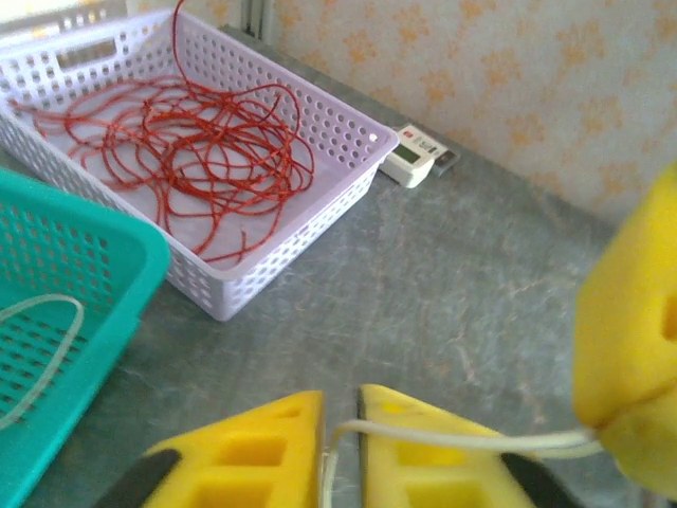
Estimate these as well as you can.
Q1. what depth is the point at (440, 204) at
In inches, please.
A1. 19.9 inches

Q2. what is distance of the point at (190, 182) to the camera
In inches, please.
A2. 17.1 inches

Q3. Please report the distance between the lens and the point at (273, 192). In inches, please.
A3. 17.2 inches

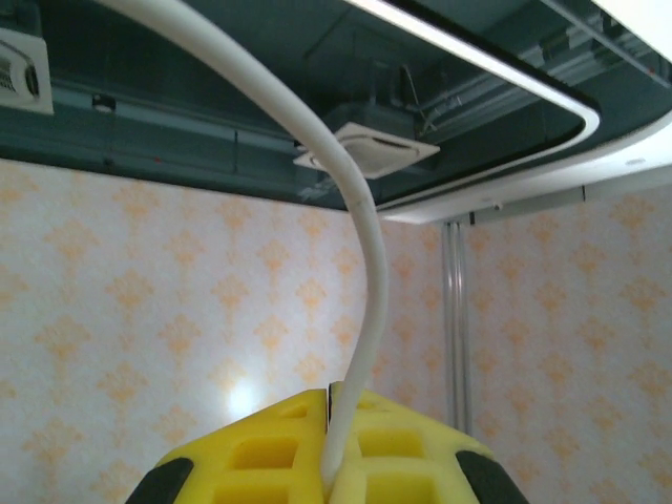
Q4. what depth is the point at (405, 140) at
In inches, please.
A4. 127.6 inches

Q5. what is distance of the point at (185, 387) to the camera
In inches, please.
A5. 23.0 inches

Q6. Please report the distance between the lens and the point at (573, 134). In inches, please.
A6. 108.5 inches

